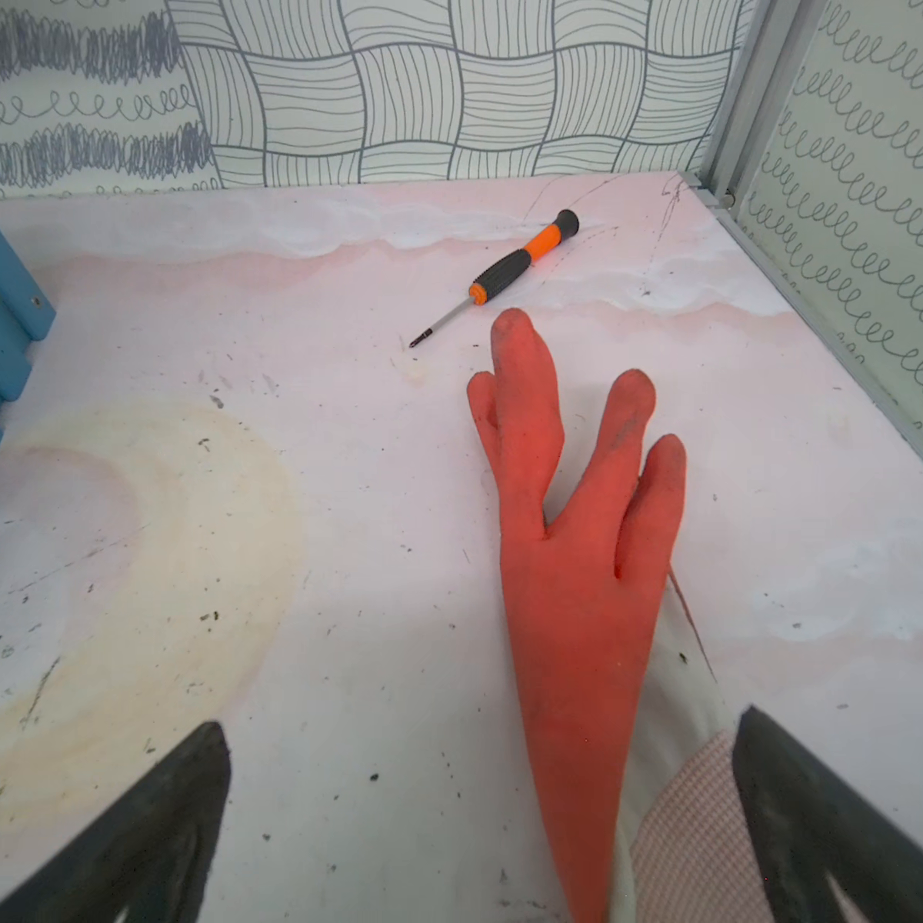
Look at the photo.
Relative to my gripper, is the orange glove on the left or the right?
Relative to the gripper, the orange glove is on the right.
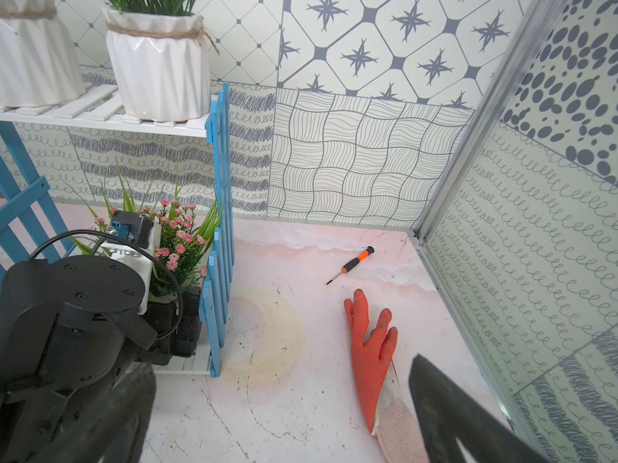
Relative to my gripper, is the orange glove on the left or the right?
Relative to the gripper, the orange glove is on the right.
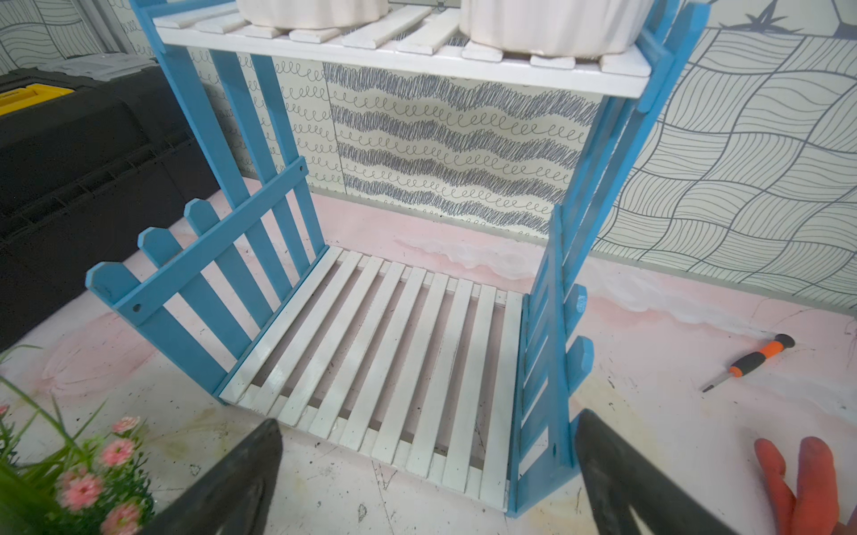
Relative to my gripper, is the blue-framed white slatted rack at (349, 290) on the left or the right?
Relative to the gripper, the blue-framed white slatted rack is on the left.
